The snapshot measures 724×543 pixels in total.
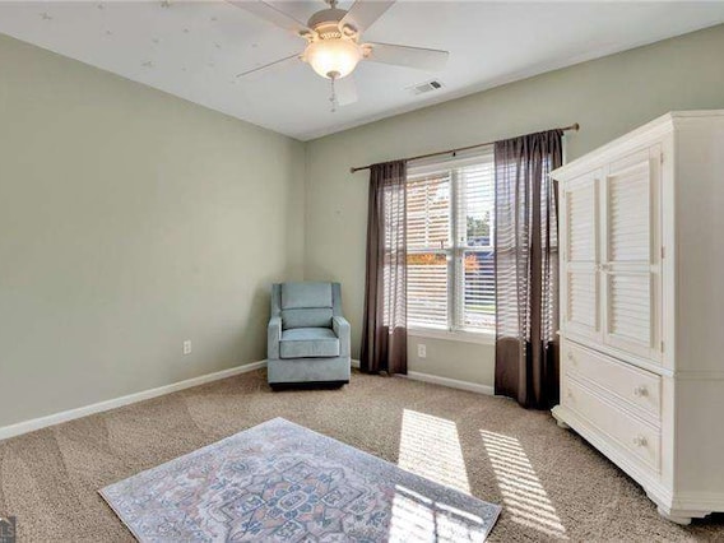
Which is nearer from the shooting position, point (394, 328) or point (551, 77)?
point (551, 77)

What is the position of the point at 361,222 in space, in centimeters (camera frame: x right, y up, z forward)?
(-2, 55, 411)

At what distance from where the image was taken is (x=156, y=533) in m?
1.52

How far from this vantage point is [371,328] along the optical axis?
392cm

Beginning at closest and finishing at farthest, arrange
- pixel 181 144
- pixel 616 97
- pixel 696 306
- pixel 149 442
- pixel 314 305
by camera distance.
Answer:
pixel 696 306 → pixel 149 442 → pixel 616 97 → pixel 181 144 → pixel 314 305

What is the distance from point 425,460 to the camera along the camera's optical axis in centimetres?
219

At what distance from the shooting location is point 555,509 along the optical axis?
179cm

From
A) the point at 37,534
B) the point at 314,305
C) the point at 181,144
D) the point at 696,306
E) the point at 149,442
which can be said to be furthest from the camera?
the point at 314,305

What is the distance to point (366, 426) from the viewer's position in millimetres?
2645

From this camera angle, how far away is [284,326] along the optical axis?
3885 mm

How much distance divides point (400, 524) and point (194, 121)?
3585mm

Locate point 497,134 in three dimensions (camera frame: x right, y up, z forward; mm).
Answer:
(1177, 1198, 3285)

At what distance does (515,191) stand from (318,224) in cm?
226

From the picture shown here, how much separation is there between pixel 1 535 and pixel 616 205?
3.43 m

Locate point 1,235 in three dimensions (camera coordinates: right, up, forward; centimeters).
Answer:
(-238, 24, 231)

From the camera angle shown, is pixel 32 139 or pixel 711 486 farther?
pixel 32 139

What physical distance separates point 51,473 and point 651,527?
3001 millimetres

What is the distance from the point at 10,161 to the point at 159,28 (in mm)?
1335

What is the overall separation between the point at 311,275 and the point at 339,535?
3.20 m

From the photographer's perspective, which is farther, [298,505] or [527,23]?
[527,23]

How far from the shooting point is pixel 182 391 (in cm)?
327

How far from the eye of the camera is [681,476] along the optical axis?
1738 millimetres

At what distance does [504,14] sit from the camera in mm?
2307
